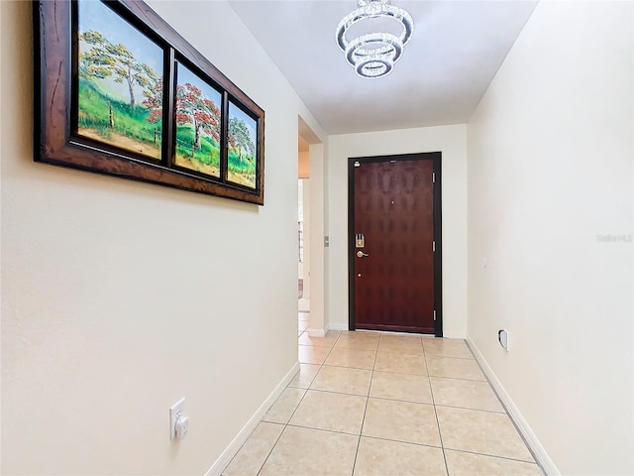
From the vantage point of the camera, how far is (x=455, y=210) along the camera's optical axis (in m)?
3.59

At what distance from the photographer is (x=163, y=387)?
121 centimetres

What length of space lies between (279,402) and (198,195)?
156 cm

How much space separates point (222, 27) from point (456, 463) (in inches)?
98.5

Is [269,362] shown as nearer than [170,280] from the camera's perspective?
No

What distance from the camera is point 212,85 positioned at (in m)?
1.48

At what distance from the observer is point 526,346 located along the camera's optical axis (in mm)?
1821

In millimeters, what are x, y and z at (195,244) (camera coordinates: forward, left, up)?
(1391, 529, -28)

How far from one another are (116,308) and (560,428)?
1.89 meters

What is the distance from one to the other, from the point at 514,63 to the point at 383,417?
7.82ft

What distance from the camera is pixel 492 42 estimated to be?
201 cm

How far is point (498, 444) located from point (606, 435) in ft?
2.47

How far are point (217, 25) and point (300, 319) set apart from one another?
3612 millimetres

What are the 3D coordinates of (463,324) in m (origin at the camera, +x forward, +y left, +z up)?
(3.60, -1.65, -0.98)

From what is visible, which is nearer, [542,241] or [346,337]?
[542,241]

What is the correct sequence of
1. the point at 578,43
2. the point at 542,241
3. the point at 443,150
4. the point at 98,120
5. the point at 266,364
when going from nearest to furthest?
the point at 98,120
the point at 578,43
the point at 542,241
the point at 266,364
the point at 443,150

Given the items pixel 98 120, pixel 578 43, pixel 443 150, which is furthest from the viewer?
pixel 443 150

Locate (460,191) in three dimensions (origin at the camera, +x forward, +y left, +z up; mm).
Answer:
(3580, -1607, 517)

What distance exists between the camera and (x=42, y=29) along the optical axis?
756 millimetres

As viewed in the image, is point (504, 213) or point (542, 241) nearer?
point (542, 241)

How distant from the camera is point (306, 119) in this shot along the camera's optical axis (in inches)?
119

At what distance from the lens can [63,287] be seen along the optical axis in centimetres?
85

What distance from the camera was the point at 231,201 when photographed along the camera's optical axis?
1.69 metres
